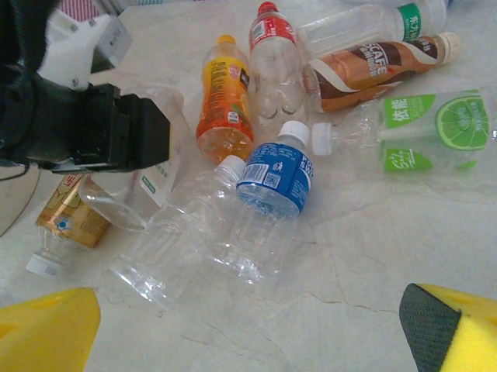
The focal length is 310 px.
<question>To push the blue-label bottle at [276, 174] toward the brown-label bottle at [365, 66], which side of the blue-label bottle at [276, 174] does my hand go on, left or right, from the camera's view?</question>
<answer>left</answer>
<question>To hide the green-label bottle at [435, 124], which half of the photo should you cover, the left or right?</question>
<answer>right</answer>
<question>To protect a centred gripper from the green-label bottle at [435, 124], on which side should a bumper pad go, right or left?</question>
<answer>right</answer>
<question>If the blue-label bottle at [276, 174] slides right in the image, does the sideways gap between it and the brown-label bottle at [365, 66] get smaller?</question>
<answer>yes</answer>
